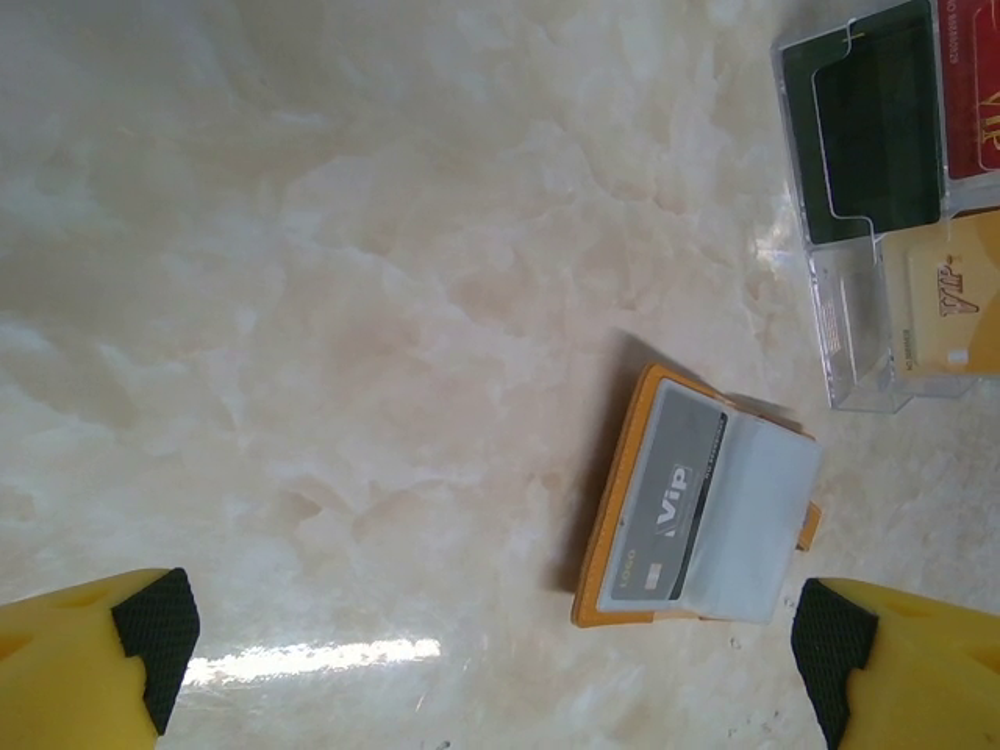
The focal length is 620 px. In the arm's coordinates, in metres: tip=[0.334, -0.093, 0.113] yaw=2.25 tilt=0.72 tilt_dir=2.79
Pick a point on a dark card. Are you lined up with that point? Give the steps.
Dark card: at (860, 133)
Spot straight below the gripper: (281, 467)
Error right in the image ≈ 0.252 m
Error up in the image ≈ 0.126 m
Image right, in the arm's axes = (cos(yaw), sin(yaw)) = (cos(2.25), sin(2.25)) = (-0.628, 0.778)
Image up, in the arm's axes = (-sin(yaw), cos(yaw)) = (-0.778, -0.628)
Move = error right × image right + error up × image up = 0.252 × (-0.628, 0.778) + 0.126 × (-0.778, -0.628) = (-0.256, 0.117) m
New position = tip + move = (0.334, -0.093) + (-0.256, 0.117) = (0.078, 0.024) m
Length of the move = √((-0.256)² + 0.117²) = 0.281 m
Lined up (within 0.02 m)? 0.281 ≥ 0.02, so no
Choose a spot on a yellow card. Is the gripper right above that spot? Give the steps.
Yellow card: at (953, 297)
Spot straight below the gripper: (281, 467)
Error right in the image ≈ 0.321 m
Error up in the image ≈ 0.053 m
Image right, in the arm's axes = (cos(yaw), sin(yaw)) = (cos(2.25), sin(2.25)) = (-0.628, 0.778)
Image up, in the arm's axes = (-sin(yaw), cos(yaw)) = (-0.778, -0.628)
Move = error right × image right + error up × image up = 0.321 × (-0.628, 0.778) + 0.053 × (-0.778, -0.628) = (-0.243, 0.216) m
New position = tip + move = (0.334, -0.093) + (-0.243, 0.216) = (0.091, 0.123) m
Length of the move = √((-0.243)² + 0.216²) = 0.325 m
Lined up (within 0.02 m)? 0.325 ≥ 0.02, so no
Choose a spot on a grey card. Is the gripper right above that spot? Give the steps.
Grey card: at (669, 508)
Spot straight below the gripper: (281, 467)
Error right in the image ≈ 0.154 m
Error up in the image ≈ -0.037 m
Image right, in the arm's axes = (cos(yaw), sin(yaw)) = (cos(2.25), sin(2.25)) = (-0.628, 0.778)
Image up, in the arm's axes = (-sin(yaw), cos(yaw)) = (-0.778, -0.628)
Move = error right × image right + error up × image up = 0.154 × (-0.628, 0.778) + (-0.037) × (-0.778, -0.628) = (-0.068, 0.143) m
New position = tip + move = (0.334, -0.093) + (-0.068, 0.143) = (0.266, 0.050) m
Length of the move = √((-0.068)² + 0.143²) = 0.158 m
Lined up (within 0.02 m)? 0.158 ≥ 0.02, so no
